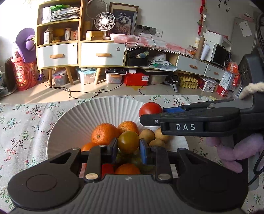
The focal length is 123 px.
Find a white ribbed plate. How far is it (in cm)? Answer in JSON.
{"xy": [85, 112], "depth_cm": 21.4}
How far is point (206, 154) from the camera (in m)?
0.207
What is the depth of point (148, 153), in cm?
10.3
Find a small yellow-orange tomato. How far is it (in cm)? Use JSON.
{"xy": [128, 142], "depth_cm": 13.7}
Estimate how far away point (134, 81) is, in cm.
113.2
